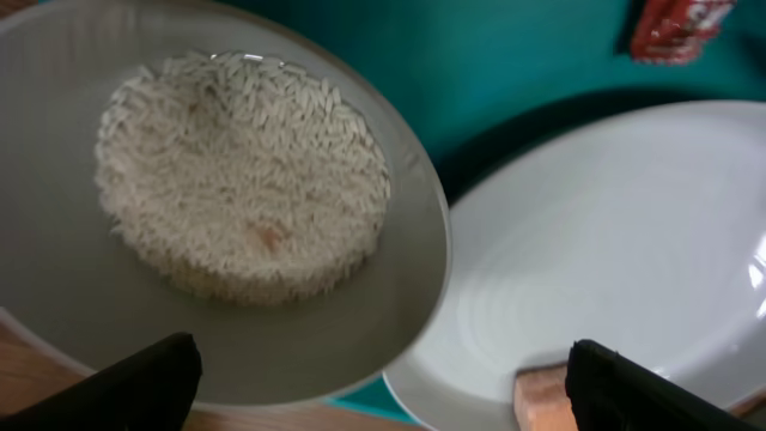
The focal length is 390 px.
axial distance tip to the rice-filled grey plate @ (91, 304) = 3 centimeters
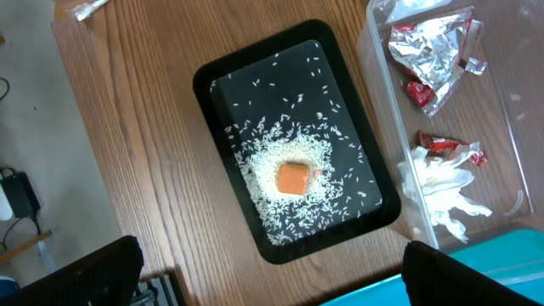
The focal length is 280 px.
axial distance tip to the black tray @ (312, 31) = 33 centimeters
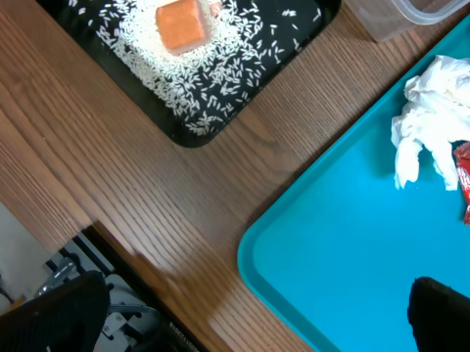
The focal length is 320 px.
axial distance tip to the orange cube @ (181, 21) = 23 centimeters
